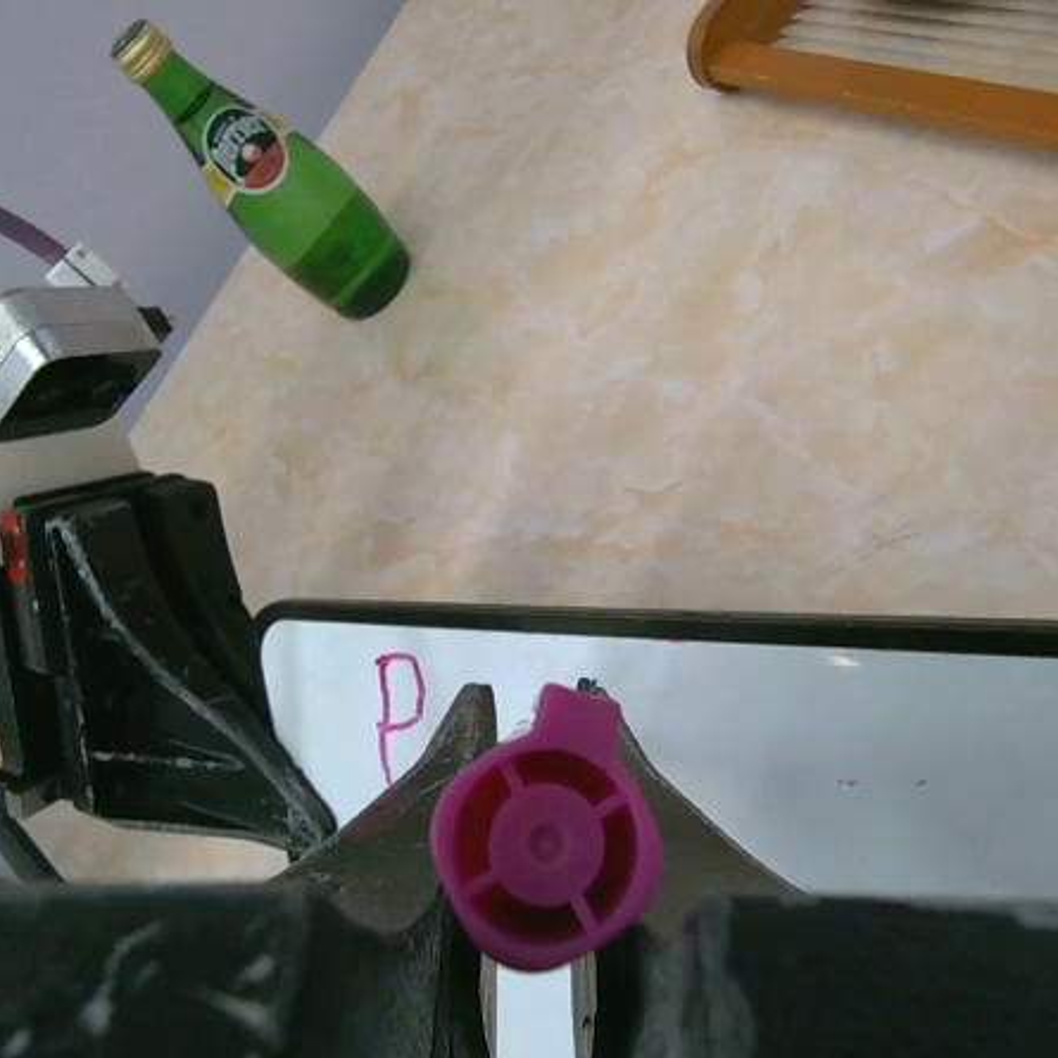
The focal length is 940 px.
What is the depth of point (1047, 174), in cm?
36.5
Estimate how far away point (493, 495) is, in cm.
45.6
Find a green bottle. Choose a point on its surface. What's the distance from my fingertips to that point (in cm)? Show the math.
Where the fingertips would meet: pixel (544, 705), depth: about 14.9 cm
Green bottle: pixel (286, 191), depth: about 50.4 cm
Forward = object depth - fingertip depth = 50.4 - 14.9 = 35.5 cm
Right of the fingertips: about -15.0 cm
Down from the fingertips: about -23.1 cm
Distance = sqrt(forward^2 + right^2 + down^2) = sqrt(35.5^2 + (-15.0)^2 + (-23.1)^2) = 44.9 cm
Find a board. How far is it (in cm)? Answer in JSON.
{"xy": [866, 771], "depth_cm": 17.6}
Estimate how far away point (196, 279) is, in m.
0.735
